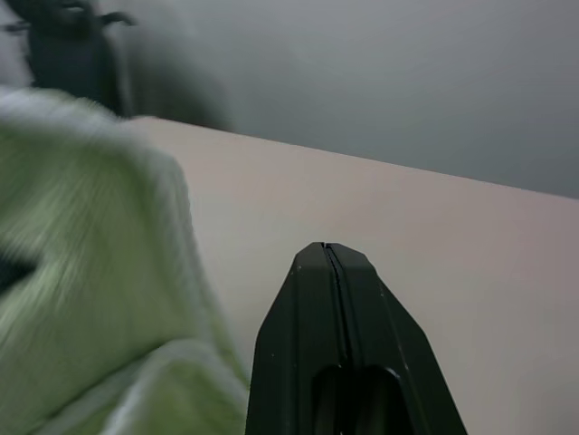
1. Give me the range from the camera to point (47, 236). Answer in mm.
Approx. 89mm.
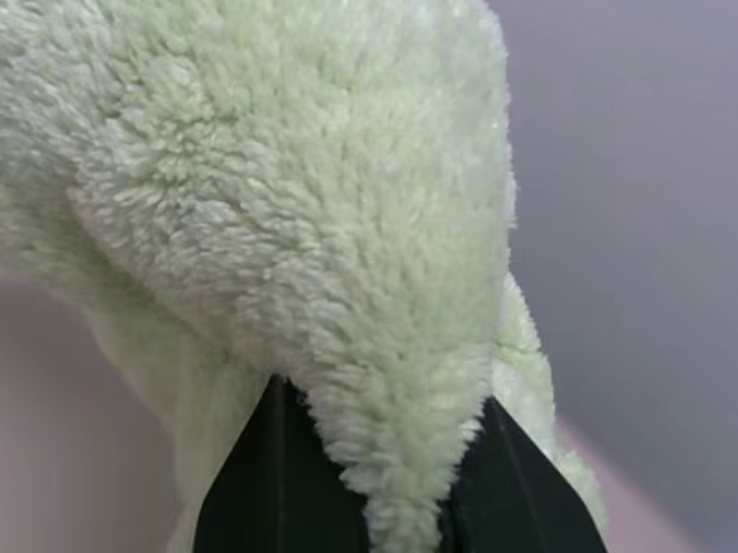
2. Give me the range from the camera to point (407, 196). Answer in mm.
Approx. 70mm.
